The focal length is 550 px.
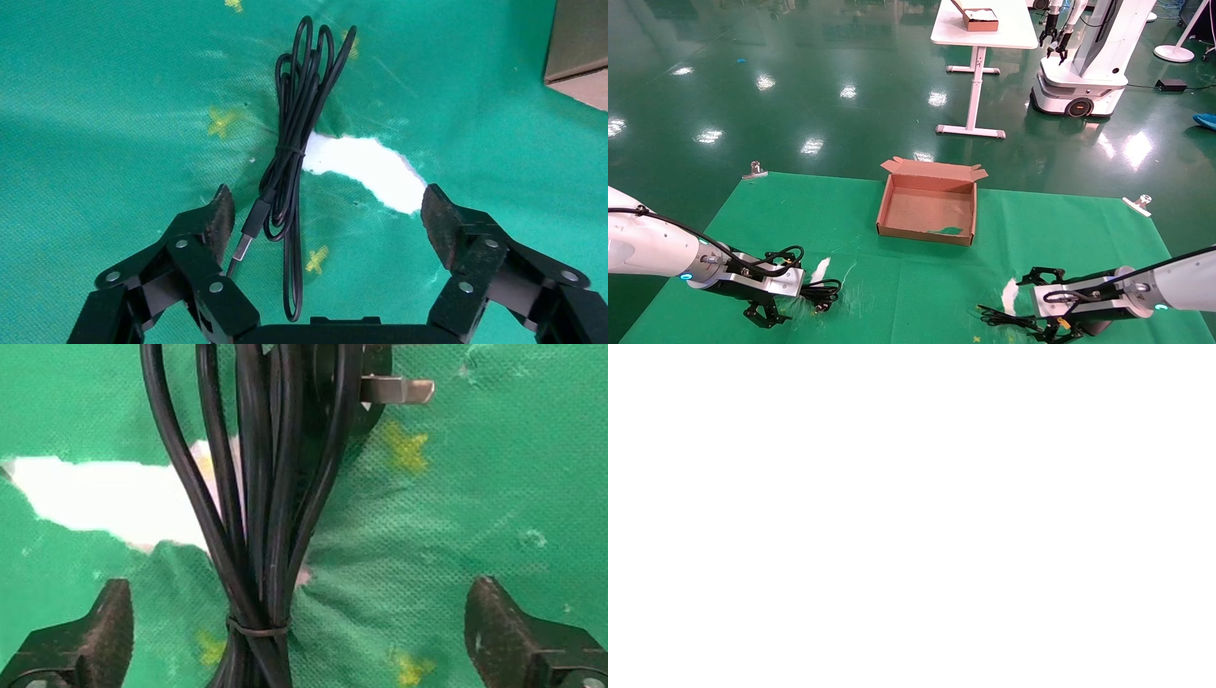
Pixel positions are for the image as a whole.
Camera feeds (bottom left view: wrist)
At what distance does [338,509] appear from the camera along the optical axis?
18.6cm

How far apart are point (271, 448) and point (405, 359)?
0.056 metres

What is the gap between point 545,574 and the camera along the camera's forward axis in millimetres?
183

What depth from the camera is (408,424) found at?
180mm

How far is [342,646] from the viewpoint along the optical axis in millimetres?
194

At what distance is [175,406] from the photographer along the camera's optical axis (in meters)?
0.179

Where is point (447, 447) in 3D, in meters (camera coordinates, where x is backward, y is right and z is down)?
(-0.180, 0.045, -0.021)

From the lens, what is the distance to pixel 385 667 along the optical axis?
19.3 centimetres

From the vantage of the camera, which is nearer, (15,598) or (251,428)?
(251,428)

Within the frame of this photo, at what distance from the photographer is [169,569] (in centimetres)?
19.3

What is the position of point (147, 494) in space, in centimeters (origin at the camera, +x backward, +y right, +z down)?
(-18.9, -5.4, -0.7)

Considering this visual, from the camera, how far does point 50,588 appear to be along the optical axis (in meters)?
0.199

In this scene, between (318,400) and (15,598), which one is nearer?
(318,400)

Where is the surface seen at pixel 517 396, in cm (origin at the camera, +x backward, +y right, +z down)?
(-17.6, 6.4, -3.6)

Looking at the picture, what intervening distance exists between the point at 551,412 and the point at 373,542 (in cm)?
6.6

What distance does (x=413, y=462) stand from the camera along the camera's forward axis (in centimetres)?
18.2

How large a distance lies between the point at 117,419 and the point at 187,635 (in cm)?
7.9

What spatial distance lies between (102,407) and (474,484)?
125 millimetres

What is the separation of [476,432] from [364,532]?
0.152 feet

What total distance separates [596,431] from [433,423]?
48 millimetres
